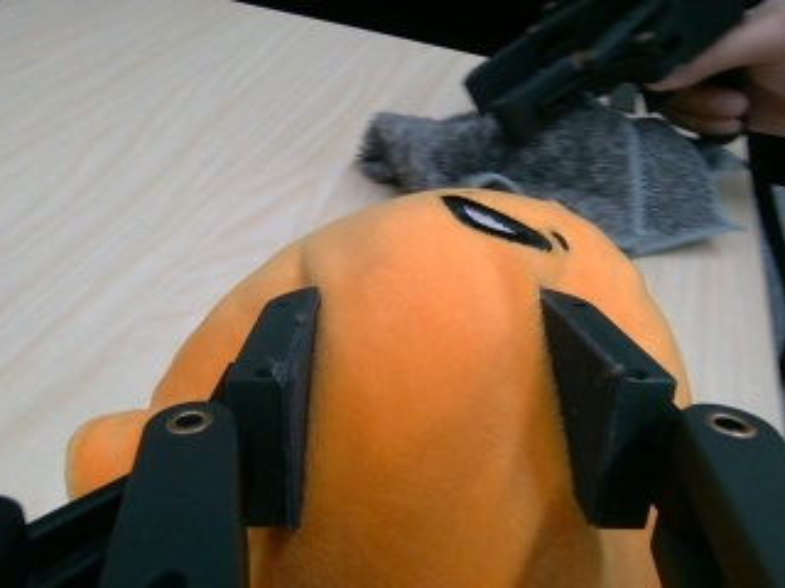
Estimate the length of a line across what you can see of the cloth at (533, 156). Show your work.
True size ≈ 18.4 cm
Edges: (380, 113), (720, 209)
Apparent size = √((720 − 380)² + (209 − 113)²) = 353 px
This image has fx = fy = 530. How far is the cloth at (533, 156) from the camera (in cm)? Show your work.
Distance = focal length × true size ÷ apparent size = 530 × 18.4 ÷ 353 = 27.6 cm
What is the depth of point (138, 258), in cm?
24.5
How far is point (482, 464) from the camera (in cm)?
8.4
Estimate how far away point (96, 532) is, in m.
0.07
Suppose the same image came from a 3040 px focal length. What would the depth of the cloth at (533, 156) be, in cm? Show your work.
Distance = focal length × true size ÷ apparent size = 3040 × 18.4 ÷ 353 = 158.5 cm
